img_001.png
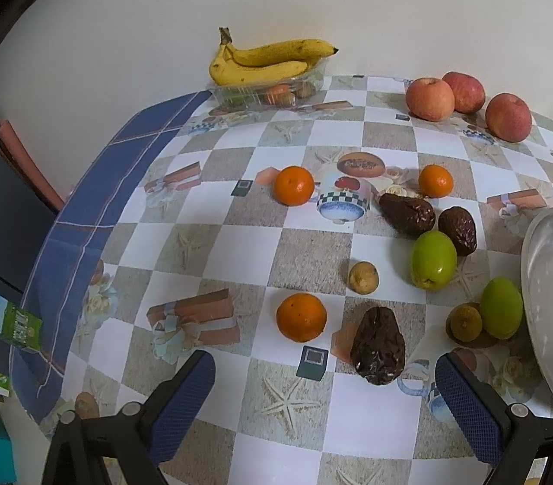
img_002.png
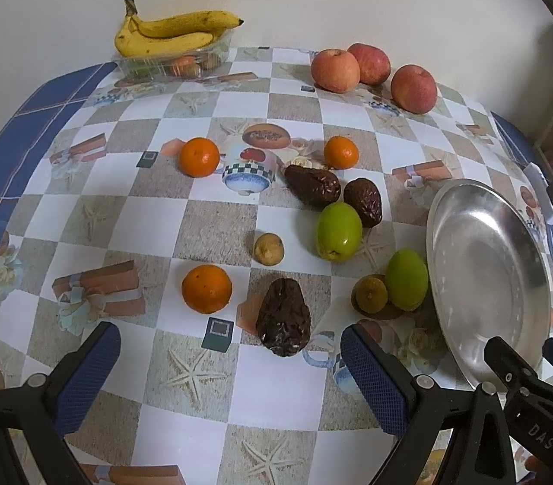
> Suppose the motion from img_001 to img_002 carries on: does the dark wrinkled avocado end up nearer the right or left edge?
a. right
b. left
b.
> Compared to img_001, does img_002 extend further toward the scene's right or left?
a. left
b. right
b.
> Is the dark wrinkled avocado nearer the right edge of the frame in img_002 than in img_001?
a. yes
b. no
b.
